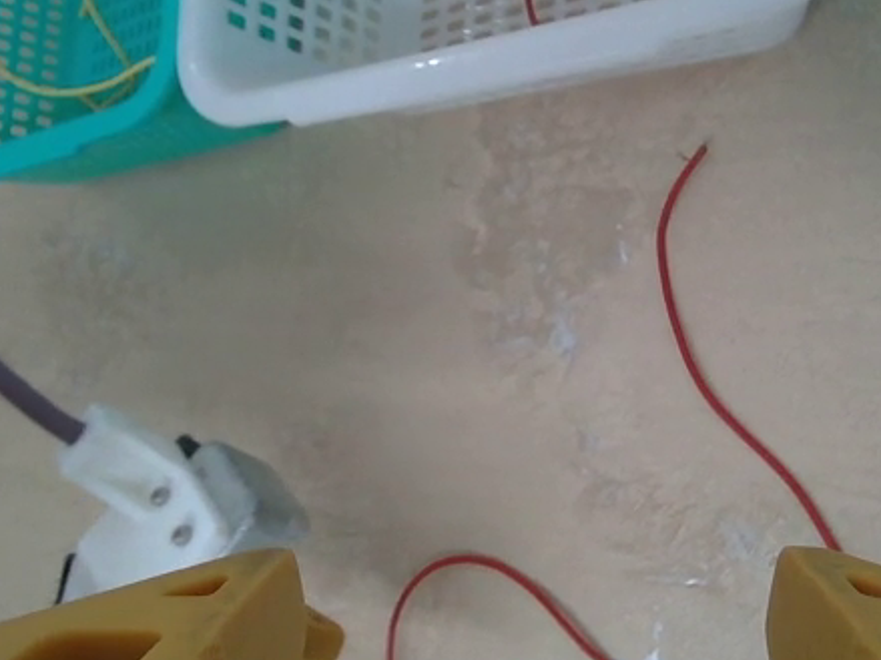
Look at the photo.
Q1. How far forward until the jaws are level with the white basket seen at (x=332, y=3)?
A1. approx. 32.0 cm

Q2. Is the white basket seen at (x=332, y=3) on the left or right of the gripper as seen in the photo?
A2. left

Q3. In the wrist camera, up or down from the end effector centerline, how far is the white basket seen at (x=332, y=3)?
A3. 3.1 cm up

